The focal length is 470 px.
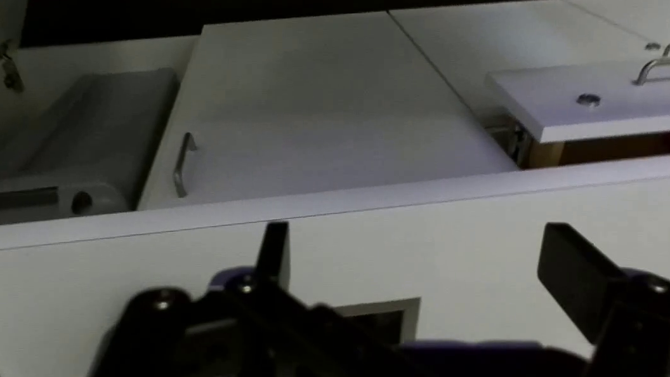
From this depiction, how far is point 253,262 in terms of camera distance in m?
0.488

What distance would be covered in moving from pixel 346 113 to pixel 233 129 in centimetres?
16.7

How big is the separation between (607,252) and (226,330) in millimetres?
567

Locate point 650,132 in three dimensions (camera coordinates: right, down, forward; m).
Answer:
(0.350, -0.062, 0.525)

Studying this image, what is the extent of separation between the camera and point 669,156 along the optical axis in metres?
0.524

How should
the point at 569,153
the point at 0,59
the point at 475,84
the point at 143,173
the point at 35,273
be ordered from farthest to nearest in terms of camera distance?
the point at 0,59 → the point at 475,84 → the point at 143,173 → the point at 569,153 → the point at 35,273

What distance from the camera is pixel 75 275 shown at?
46.8cm

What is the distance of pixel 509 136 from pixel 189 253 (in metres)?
0.435

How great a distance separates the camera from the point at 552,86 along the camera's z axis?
1.916 feet

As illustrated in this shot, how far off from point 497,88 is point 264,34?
60.4 centimetres

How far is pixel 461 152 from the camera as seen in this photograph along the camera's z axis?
59.0 cm

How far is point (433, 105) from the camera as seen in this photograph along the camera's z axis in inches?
27.77

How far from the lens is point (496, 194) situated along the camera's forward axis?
492 mm

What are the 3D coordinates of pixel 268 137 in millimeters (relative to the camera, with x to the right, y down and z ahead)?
(-91, -70, 639)

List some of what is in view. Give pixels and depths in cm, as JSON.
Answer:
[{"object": "drawer", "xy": [620, 93], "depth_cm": 56.1}]

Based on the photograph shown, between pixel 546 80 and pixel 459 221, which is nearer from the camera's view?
pixel 459 221

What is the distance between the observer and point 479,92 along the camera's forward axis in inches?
29.08

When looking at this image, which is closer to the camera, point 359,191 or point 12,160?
point 359,191
